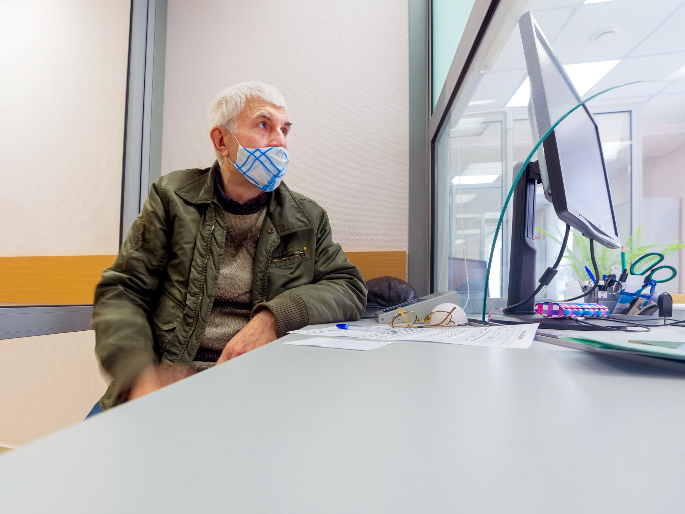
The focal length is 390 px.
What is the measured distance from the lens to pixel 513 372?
347 mm

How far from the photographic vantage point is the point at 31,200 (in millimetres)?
1312

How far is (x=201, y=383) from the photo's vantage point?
0.97 ft

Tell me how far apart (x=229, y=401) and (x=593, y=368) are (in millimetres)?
320

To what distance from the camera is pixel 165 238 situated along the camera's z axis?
3.35 feet

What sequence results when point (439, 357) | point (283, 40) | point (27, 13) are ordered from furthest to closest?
point (283, 40), point (27, 13), point (439, 357)

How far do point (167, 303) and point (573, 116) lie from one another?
38.0 inches

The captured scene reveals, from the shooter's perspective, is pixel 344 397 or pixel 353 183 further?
pixel 353 183

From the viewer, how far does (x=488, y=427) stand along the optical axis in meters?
0.21

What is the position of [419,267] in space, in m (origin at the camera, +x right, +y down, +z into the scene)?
(0.31, 0.04, 1.58)

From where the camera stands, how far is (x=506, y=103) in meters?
0.87

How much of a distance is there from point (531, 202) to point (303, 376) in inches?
25.7

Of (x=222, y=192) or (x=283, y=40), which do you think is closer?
(x=222, y=192)

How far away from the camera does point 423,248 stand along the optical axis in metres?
1.58

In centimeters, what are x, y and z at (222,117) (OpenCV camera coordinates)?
(-37, -43, 120)

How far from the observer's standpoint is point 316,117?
1672mm

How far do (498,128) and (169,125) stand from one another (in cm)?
147

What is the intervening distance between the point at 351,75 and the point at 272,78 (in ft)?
1.16

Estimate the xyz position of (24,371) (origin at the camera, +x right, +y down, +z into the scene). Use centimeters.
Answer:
(-111, 40, 134)

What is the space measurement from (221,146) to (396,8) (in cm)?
103

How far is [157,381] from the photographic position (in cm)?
71

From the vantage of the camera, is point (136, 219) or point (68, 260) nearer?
point (136, 219)

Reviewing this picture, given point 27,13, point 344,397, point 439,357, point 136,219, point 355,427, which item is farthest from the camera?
point 27,13
